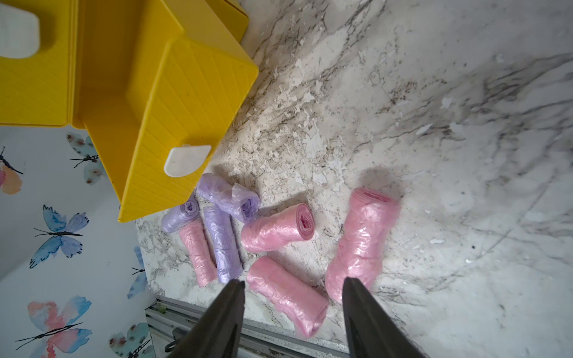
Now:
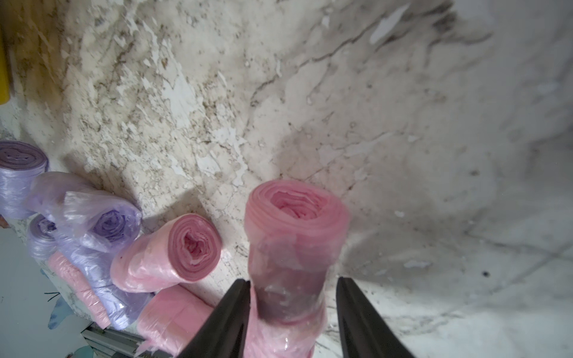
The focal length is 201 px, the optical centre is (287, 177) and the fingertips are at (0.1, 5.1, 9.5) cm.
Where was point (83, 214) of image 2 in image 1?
[241, 195]
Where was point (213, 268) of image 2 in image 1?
[311, 237]
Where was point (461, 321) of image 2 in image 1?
[462, 279]
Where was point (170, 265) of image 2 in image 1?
[296, 226]
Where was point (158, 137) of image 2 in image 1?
[292, 161]
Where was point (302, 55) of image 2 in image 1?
[384, 134]
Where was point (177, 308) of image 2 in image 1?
[273, 268]
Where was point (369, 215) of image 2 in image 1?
[411, 211]
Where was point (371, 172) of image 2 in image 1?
[413, 189]
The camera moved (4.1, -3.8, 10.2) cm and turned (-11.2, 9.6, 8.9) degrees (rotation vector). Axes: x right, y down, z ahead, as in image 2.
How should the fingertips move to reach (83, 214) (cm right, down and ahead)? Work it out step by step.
Match in image 1: (241, 195)
Lens distortion: small
With the camera's turn undone = (241, 195) rotated by (11.2, -9.6, -8.9) degrees = (204, 166)
Disparity in x = 204 - 83 = 121 px
Pixels from centre = 204 - 287 = -83 px
Depth = (focal length * move right - pixels from centre * move ahead) / disparity = (201 * 4.1 - (-83) * 10.2) / 121 = (824.1 - (-846.6)) / 121 = 1670.7 / 121 = 13.8 cm
Right of the camera ~ -14.1 cm
Down from the camera ~ 2.3 cm
Offset = (right, down, depth) - fingertips = (-14.1, 2.3, 13.8) - (0.1, 5.1, 9.5) = (-14.2, -2.8, 4.3) cm
Between the fingers? no
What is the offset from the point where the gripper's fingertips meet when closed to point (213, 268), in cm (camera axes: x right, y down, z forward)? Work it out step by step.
Match in image 1: (311, 237)
Lens distortion: small
With the camera's turn undone = (311, 237) rotated by (11.2, -9.6, -8.9) degrees = (283, 194)
Disparity in y = 194 - 268 = -74 px
Pixels from centre = 194 - 177 = 17 px
Depth = (focal length * move down - pixels from centre * move ahead) / disparity = (201 * (-3.8) - 17 * 10.2) / (-74) = (-763.8 - 173.4) / (-74) = -937.2 / (-74) = 12.7 cm
Right of the camera ~ -4.7 cm
Down from the camera ~ 5.3 cm
Offset = (right, down, depth) - fingertips = (-4.7, 5.3, 12.7) - (0.1, 5.1, 9.5) = (-4.8, 0.2, 3.2) cm
Between the fingers? no
